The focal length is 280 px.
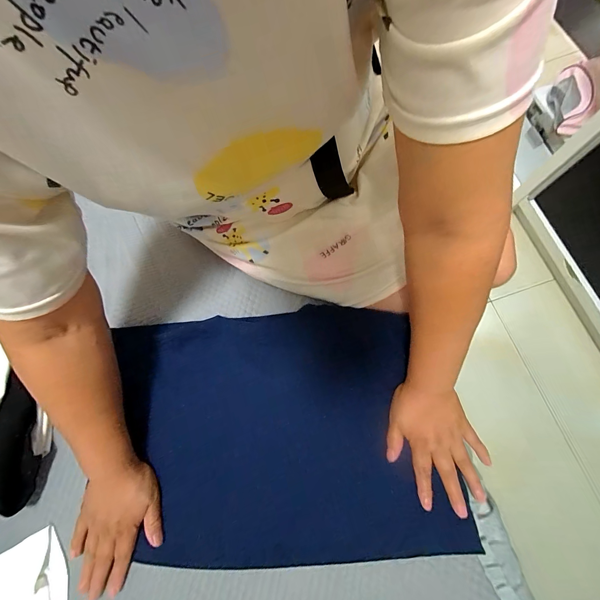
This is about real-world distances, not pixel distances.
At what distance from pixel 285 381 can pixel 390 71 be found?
37.1cm

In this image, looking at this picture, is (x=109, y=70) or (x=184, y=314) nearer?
(x=109, y=70)

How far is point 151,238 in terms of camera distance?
1.617 feet

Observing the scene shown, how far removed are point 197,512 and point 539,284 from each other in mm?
1132

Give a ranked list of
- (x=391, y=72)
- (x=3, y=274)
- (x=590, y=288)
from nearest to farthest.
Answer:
(x=391, y=72) < (x=3, y=274) < (x=590, y=288)

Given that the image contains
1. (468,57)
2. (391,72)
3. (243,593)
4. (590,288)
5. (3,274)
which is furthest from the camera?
(590,288)

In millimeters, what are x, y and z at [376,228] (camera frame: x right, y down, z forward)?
(105, -97, 381)

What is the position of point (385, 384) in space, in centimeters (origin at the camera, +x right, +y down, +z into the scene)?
(12.1, 12.1, 39.7)

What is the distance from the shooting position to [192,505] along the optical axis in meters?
0.376

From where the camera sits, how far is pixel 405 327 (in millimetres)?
388

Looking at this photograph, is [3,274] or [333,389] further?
[333,389]

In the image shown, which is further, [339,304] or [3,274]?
[339,304]

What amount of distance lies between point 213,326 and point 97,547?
12.43 inches

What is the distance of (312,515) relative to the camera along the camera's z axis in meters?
0.371

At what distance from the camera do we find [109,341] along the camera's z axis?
0.335m

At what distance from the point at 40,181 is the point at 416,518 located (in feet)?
1.683

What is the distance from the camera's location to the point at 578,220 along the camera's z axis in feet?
2.602

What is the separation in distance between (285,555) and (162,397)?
266 mm

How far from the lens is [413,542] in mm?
350

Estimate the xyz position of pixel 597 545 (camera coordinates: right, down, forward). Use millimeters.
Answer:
(739, 610, 694)

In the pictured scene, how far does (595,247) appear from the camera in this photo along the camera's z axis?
2.567 feet

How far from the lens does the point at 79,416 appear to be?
31.2 cm

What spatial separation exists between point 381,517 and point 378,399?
0.146m
